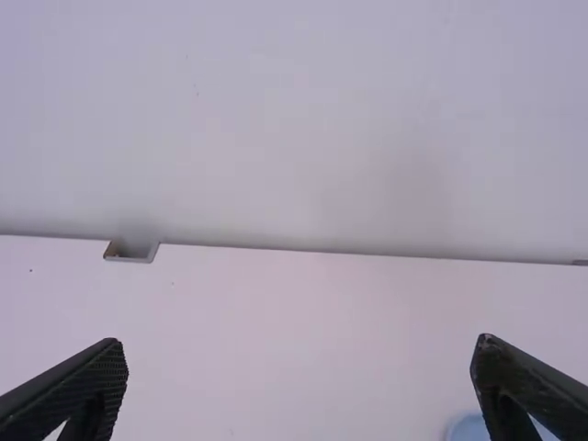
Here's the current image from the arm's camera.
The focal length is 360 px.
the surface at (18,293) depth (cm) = 41
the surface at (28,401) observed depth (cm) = 6
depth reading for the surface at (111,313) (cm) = 39
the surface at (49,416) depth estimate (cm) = 7
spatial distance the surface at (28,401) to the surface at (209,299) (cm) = 35
